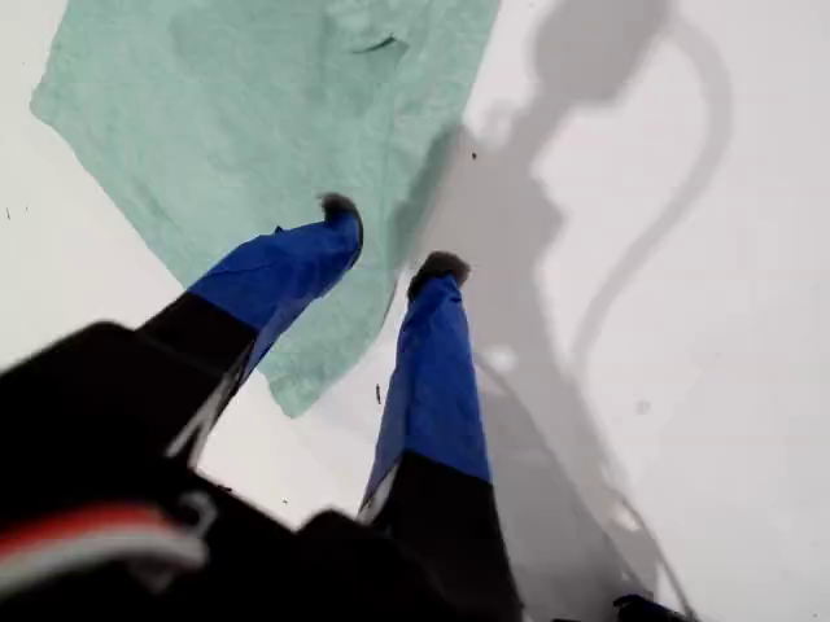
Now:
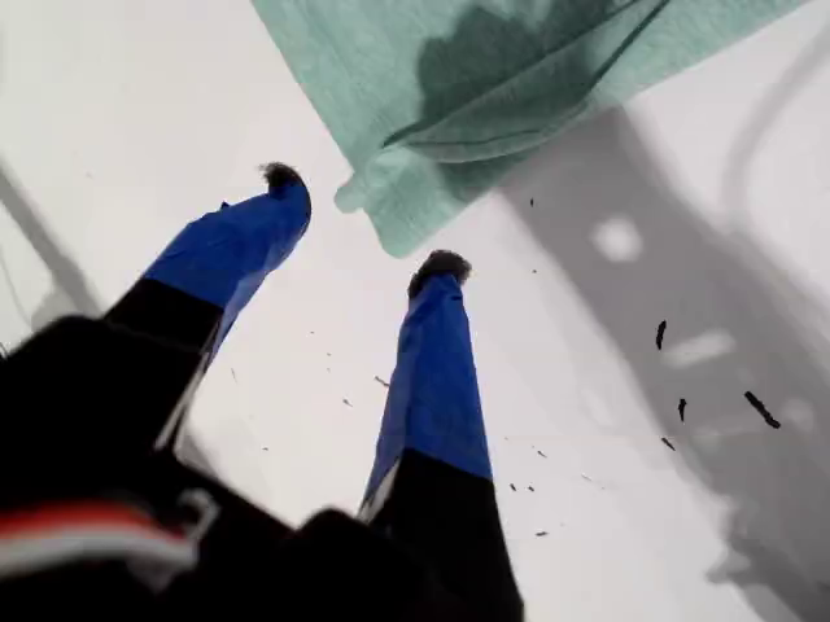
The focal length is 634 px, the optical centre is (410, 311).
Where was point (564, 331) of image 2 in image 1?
[327, 403]
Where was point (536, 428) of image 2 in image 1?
[326, 488]
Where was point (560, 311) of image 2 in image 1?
[322, 390]
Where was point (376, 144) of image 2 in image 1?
hidden
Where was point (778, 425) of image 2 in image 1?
hidden
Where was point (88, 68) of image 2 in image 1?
out of view
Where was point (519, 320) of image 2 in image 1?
[299, 403]
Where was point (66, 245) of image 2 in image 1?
out of view
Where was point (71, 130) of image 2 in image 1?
out of view
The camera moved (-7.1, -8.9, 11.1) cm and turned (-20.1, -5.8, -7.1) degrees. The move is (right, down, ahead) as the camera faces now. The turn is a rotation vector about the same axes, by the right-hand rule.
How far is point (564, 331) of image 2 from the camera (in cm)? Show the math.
Same point in image 1: (327, 403)
Lens distortion: small
Corrected for the turn = (327, 403) rotated by (20.1, 5.8, 7.1) degrees = (395, 171)
Shift in x = 395 - 564 = -169 px
Pixels from centre = 395 - 410 = -15 px
Depth = (focal length × move right - pixels from centre × move ahead) / shift = (634 × (-7.1) - (-15) × 11.1) / (-169) = (-4501.4 - (-166.5)) / (-169) = -4334.9 / (-169) = 25.7 cm
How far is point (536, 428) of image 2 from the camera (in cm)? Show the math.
Same point in image 1: (326, 488)
Lens distortion: small
Corrected for the turn = (326, 488) rotated by (20.1, 5.8, 7.1) degrees = (386, 254)
Shift in y = 254 - 428 = -174 px
Pixels from centre = 254 - 311 = -57 px
Depth = (focal length × move down - pixels from centre × move ahead) / shift = (634 × (-8.9) - (-57) × 11.1) / (-174) = (-5642.6 - (-632.7)) / (-174) = -5009.9 / (-174) = 28.8 cm
